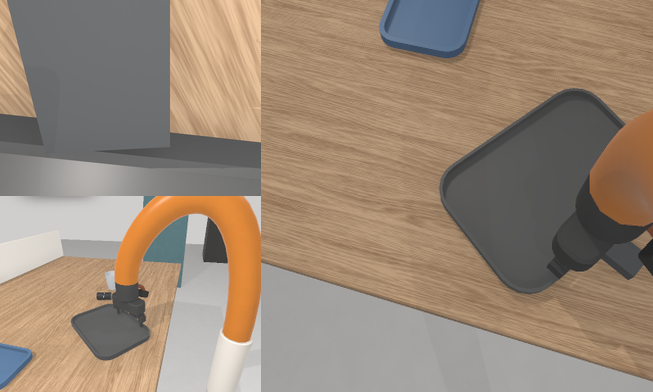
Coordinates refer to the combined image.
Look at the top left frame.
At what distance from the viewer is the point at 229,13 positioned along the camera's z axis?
0.230 feet

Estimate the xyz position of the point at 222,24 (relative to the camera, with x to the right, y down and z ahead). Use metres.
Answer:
(0.026, -0.021, 0.071)

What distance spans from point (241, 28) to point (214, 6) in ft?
0.03

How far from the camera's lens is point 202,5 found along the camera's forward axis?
69 mm

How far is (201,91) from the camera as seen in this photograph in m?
0.08

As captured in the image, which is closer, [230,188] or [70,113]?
[70,113]

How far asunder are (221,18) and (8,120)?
0.236 ft

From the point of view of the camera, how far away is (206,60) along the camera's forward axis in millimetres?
76

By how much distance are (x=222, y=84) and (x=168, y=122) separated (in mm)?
29

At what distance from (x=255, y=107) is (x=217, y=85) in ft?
0.05

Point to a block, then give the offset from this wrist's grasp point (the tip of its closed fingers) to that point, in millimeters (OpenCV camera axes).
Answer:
[97,71], offset (-9, -35, -30)

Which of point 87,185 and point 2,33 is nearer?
point 2,33

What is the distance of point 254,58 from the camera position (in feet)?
0.25

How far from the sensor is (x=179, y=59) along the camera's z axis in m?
0.08

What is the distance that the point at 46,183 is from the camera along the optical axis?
9.2cm

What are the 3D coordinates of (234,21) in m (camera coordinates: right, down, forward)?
(0.029, -0.022, 0.071)

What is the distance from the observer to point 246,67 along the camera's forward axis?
0.08 metres
